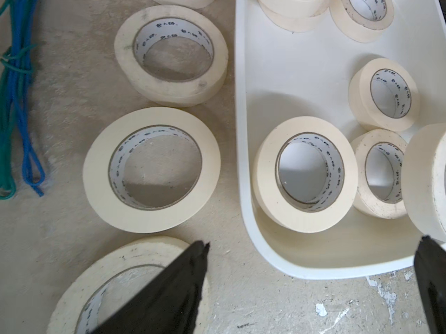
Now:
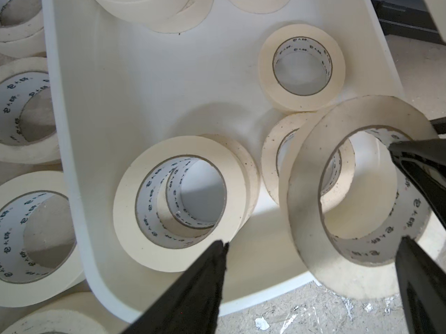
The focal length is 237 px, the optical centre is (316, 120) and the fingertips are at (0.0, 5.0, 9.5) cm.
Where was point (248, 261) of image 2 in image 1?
[324, 244]
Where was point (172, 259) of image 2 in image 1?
[300, 219]
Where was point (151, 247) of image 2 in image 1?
[284, 204]
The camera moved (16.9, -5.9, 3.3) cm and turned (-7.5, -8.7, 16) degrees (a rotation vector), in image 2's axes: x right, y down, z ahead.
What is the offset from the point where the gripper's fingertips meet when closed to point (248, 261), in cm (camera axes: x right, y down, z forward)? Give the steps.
Same point in image 1: (324, 244)
Lens distortion: small
Without the rotation = (324, 244) rotated by (7.5, 8.7, -16) degrees = (388, 198)
Parallax in x = 388 − 248 = 140 px
Pixels from centre = 388 − 316 = 72 px
Depth = (focal length × move right − pixels from centre × move ahead) / parallax = (237 × 16.9 − 72 × 3.3) / 140 = (4005.3 − 237.6) / 140 = 3767.7 / 140 = 26.9 cm
Right of the camera ≈ -7.8 cm
Down from the camera ≈ 15.0 cm
Offset = (right, down, depth) − fingertips = (-7.8, 15.0, 26.9) − (0.0, 5.0, 9.5) = (-7.8, 10.0, 17.4) cm
Between the fingers? no
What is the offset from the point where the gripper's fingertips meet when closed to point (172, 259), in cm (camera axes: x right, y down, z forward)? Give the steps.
Same point in image 1: (300, 219)
Lens distortion: small
Without the rotation = (300, 219) rotated by (7.5, 8.7, -16) degrees = (358, 181)
Parallax in x = 358 − 172 = 186 px
Pixels from centre = 358 − 316 = 42 px
Depth = (focal length × move right − pixels from centre × move ahead) / parallax = (237 × 16.9 − 42 × 3.3) / 186 = (4005.3 − 138.6) / 186 = 3866.7 / 186 = 20.8 cm
Right of the camera ≈ -12.7 cm
Down from the camera ≈ 11.5 cm
Offset = (right, down, depth) − fingertips = (-12.7, 11.5, 20.8) − (0.0, 5.0, 9.5) = (-12.7, 6.5, 11.3) cm
Between the fingers? no
